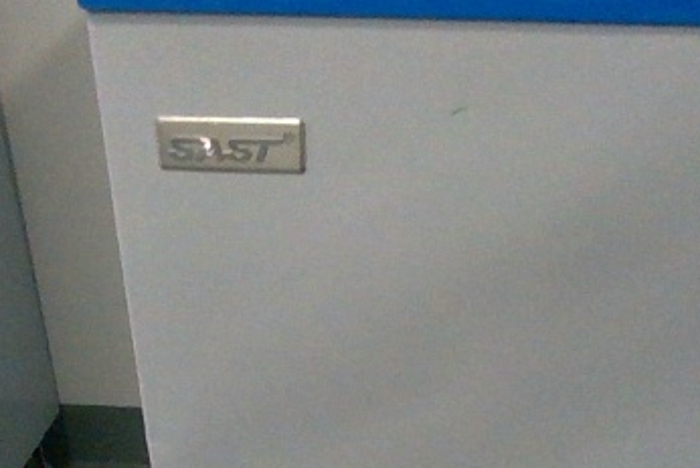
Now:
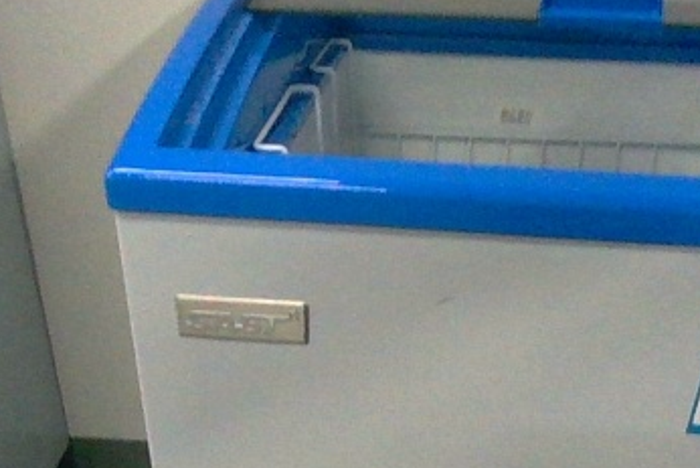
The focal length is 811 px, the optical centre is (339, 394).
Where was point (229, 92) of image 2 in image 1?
hidden
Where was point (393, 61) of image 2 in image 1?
hidden
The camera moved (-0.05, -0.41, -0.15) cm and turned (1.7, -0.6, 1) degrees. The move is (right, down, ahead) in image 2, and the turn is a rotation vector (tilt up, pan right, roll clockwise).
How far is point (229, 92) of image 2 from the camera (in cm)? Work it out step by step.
In image 1: hidden, so can't triangulate
Depth by eye ≈ 50.1 cm
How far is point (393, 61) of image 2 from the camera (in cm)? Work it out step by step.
In image 1: hidden, so can't triangulate
Depth by eye ≈ 82.1 cm
